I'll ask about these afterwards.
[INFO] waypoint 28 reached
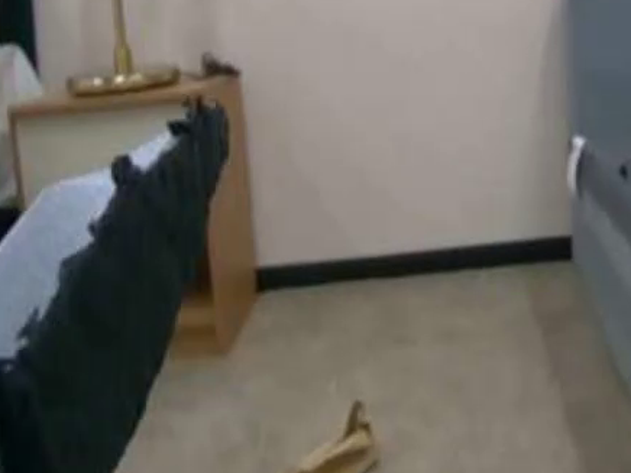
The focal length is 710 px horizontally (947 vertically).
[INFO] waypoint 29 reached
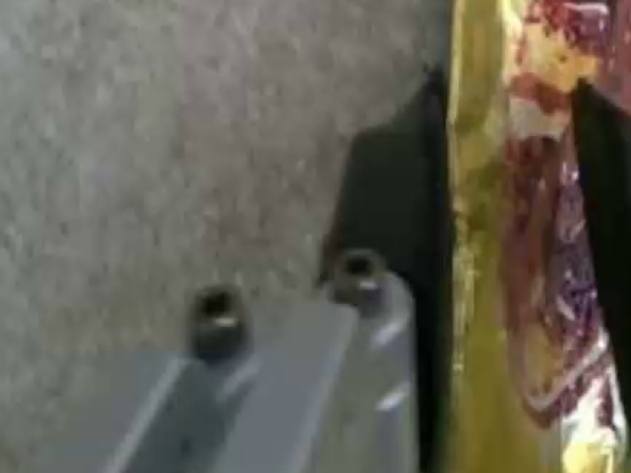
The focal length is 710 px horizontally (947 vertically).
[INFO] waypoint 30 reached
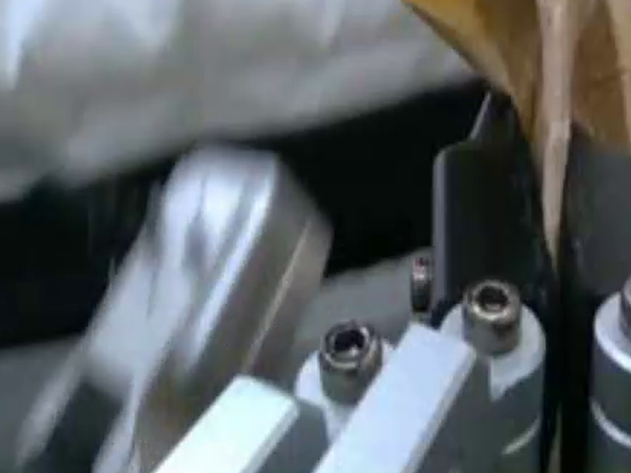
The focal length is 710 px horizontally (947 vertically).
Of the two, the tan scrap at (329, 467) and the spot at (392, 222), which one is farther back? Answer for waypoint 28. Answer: the spot at (392, 222)
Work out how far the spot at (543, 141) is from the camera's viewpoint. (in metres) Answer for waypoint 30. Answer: 0.11 metres
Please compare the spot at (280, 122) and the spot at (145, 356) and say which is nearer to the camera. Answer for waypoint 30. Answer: the spot at (145, 356)
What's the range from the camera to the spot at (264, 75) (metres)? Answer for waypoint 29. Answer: 0.14 metres
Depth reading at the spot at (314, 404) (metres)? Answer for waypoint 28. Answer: 1.38 metres
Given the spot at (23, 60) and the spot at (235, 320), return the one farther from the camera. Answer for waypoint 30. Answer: the spot at (23, 60)
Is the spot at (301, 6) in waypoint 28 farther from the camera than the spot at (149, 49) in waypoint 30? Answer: yes
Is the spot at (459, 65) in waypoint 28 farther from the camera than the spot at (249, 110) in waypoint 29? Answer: yes
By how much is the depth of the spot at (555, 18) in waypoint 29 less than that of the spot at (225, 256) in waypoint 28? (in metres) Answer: 1.54 metres
